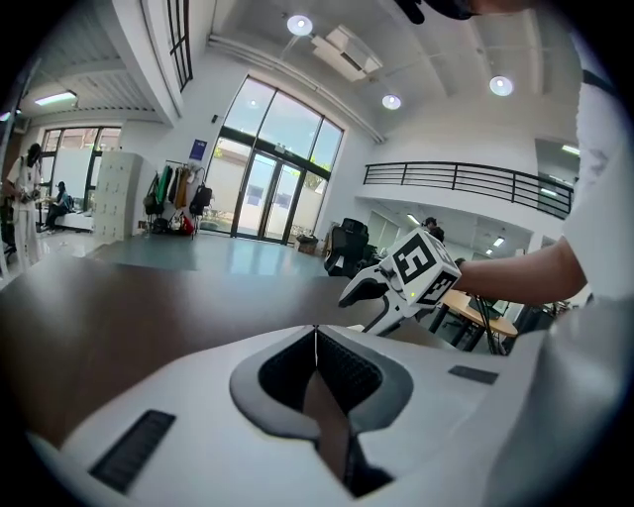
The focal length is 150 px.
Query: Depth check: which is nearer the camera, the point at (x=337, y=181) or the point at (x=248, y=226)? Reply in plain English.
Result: The point at (x=248, y=226) is nearer.
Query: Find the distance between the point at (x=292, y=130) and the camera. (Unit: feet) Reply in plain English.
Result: The camera is 11.8 ft from the point at (x=292, y=130).
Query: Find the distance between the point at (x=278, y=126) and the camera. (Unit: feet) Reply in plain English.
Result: 11.0 ft from the camera.
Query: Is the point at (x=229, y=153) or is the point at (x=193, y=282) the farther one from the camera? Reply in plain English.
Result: The point at (x=229, y=153) is farther.
